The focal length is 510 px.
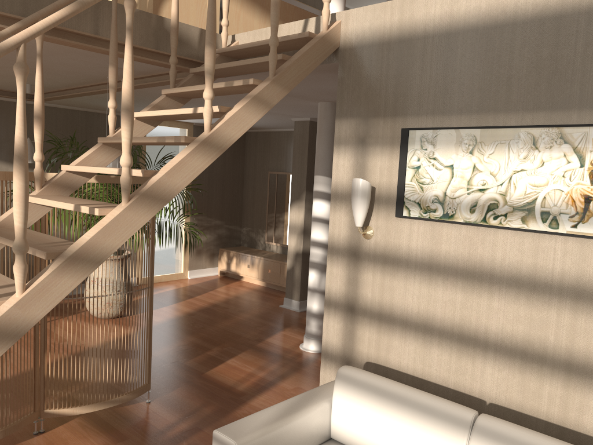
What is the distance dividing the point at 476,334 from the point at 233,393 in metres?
2.11

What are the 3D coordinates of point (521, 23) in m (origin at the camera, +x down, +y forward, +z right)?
(-0.93, 2.39, 1.05)

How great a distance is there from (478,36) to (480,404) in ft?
6.00

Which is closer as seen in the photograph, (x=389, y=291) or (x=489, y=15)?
(x=489, y=15)

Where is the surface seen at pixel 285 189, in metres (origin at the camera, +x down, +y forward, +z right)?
(-0.51, 8.03, -0.18)

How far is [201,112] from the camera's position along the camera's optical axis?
8.80 feet

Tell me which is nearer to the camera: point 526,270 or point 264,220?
point 526,270

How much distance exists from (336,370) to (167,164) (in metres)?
1.68

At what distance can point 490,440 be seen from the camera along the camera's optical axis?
210cm

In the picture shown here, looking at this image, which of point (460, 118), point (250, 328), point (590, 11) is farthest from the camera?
point (250, 328)

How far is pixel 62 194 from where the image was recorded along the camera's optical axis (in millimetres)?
2892

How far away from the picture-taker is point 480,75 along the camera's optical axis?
2529mm

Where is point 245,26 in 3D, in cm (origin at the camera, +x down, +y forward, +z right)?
(-199, 522, -52)

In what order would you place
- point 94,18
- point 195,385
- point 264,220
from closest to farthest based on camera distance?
point 94,18 → point 195,385 → point 264,220

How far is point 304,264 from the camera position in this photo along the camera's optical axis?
21.2 ft

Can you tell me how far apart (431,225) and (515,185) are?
479 mm

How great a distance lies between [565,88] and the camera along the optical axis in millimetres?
2275

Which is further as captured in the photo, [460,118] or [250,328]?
[250,328]

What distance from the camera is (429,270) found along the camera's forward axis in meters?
2.75

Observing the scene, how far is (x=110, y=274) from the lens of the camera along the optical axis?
5592mm

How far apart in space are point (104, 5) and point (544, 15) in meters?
2.44

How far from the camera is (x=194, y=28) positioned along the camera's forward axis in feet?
11.8

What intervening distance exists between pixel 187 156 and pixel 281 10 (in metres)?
3.78
